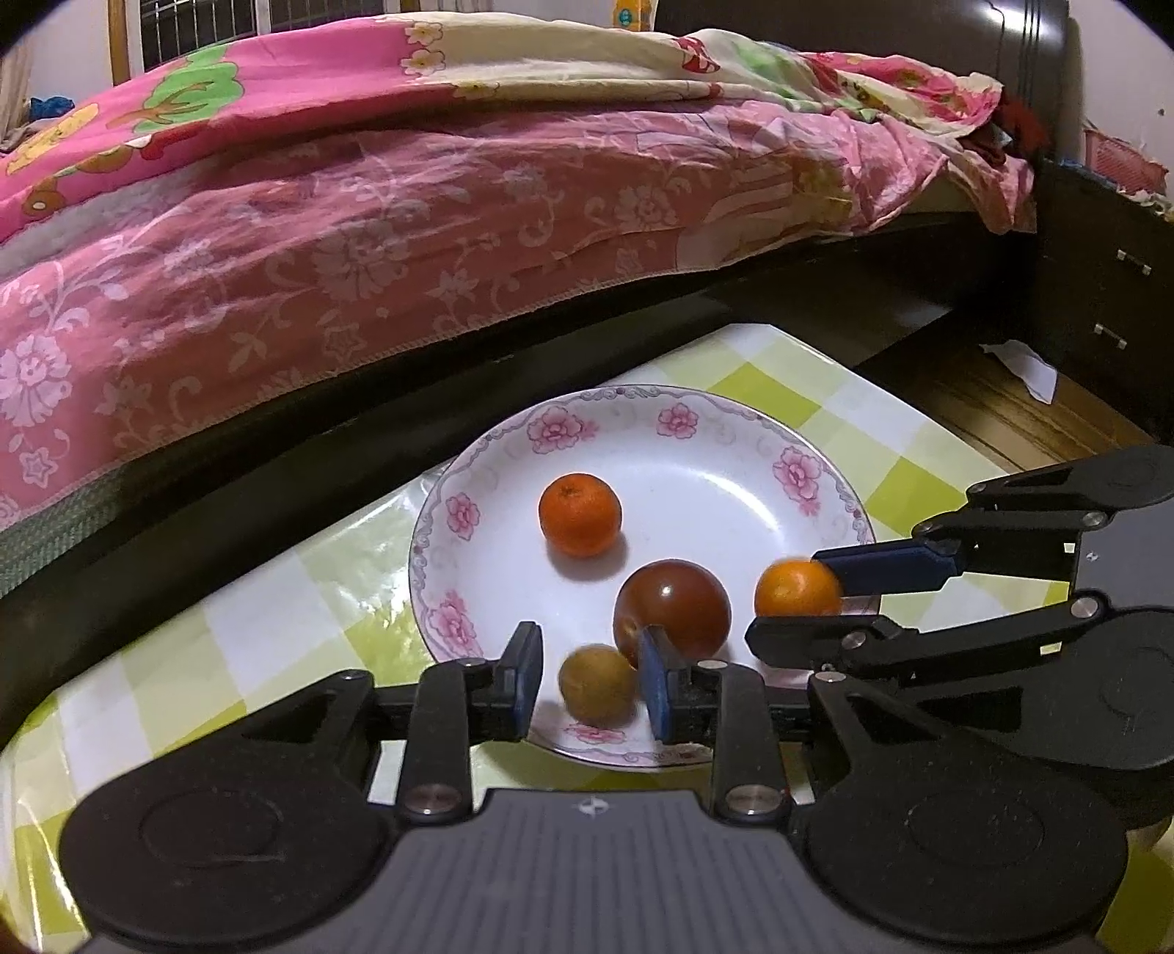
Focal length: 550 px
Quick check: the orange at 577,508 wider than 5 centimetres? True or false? False
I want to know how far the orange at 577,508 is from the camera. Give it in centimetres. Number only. 21.5
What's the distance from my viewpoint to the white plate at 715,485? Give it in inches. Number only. 10.0
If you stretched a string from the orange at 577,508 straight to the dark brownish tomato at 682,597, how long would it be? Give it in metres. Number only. 0.062
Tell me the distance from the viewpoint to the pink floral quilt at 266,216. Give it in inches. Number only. 7.1
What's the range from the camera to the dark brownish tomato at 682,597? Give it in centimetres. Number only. 17.3
